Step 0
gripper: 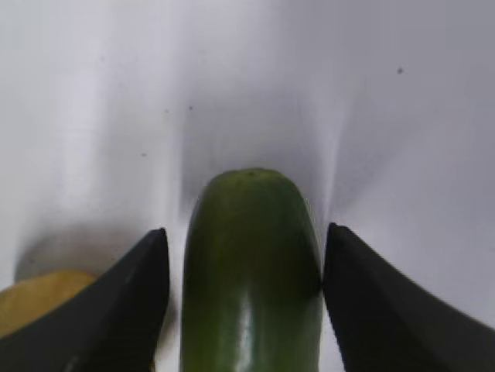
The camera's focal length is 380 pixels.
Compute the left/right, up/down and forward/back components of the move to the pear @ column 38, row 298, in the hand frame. 6.5 cm left / 1.3 cm down / 0.5 cm back
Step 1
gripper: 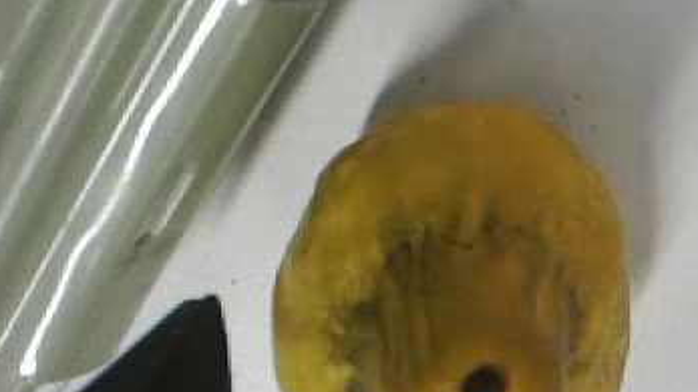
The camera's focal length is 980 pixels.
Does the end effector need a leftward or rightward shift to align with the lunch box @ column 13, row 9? left
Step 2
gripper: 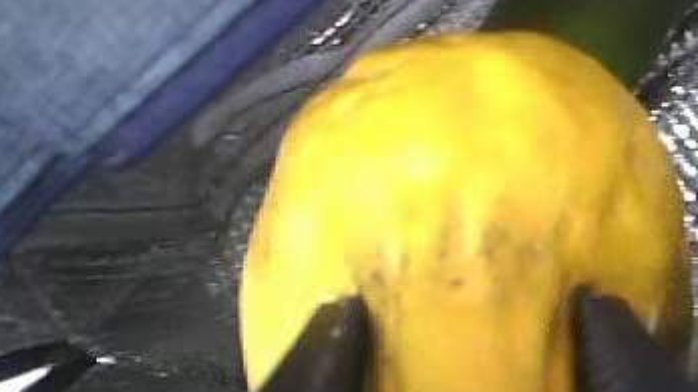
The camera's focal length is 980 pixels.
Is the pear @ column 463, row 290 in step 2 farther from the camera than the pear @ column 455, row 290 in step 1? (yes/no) no
